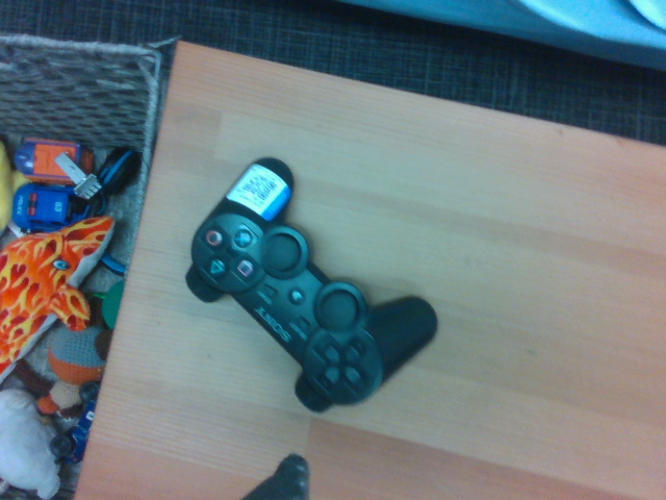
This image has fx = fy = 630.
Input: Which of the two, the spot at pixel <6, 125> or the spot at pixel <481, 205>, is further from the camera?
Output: the spot at pixel <6, 125>
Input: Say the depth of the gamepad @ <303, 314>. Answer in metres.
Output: about 0.37 metres
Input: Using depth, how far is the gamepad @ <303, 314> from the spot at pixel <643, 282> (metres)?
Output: about 0.22 metres
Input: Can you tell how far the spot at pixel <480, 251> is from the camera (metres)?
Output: about 0.41 metres
